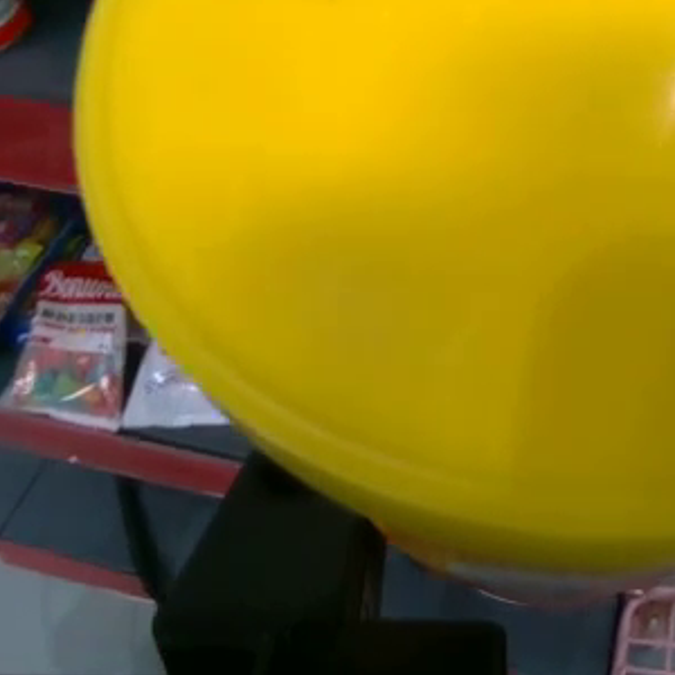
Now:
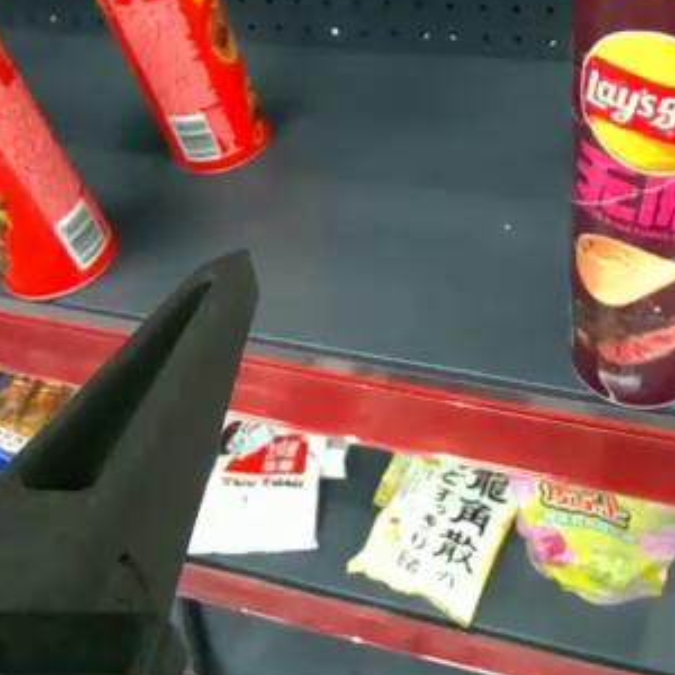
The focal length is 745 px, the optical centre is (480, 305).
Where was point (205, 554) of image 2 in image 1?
[143, 427]
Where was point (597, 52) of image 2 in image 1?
out of view
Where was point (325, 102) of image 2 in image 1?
out of view
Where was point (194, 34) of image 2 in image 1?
out of view
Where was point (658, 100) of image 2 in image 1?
out of view
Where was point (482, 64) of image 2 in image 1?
out of view
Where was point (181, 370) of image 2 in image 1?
on the gripper
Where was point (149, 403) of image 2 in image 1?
on the gripper
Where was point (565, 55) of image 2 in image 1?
out of view
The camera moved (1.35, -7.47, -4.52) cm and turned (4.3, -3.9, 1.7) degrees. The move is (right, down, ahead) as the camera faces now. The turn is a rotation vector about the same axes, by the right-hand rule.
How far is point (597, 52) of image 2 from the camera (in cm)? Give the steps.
In image 1: out of view, so can't triangulate
Depth ≈ 21.0 cm
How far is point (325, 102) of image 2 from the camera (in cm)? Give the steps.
In image 1: out of view, so can't triangulate
Depth ≈ 53.8 cm
